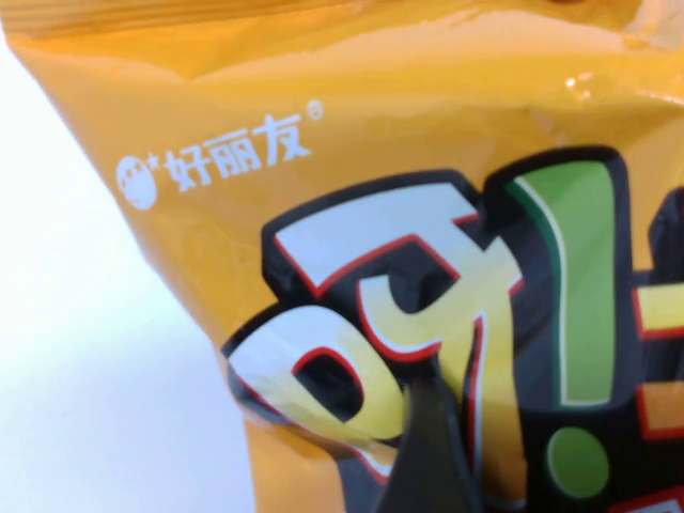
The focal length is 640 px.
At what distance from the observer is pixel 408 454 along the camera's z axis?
86 mm

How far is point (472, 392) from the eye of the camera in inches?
6.19
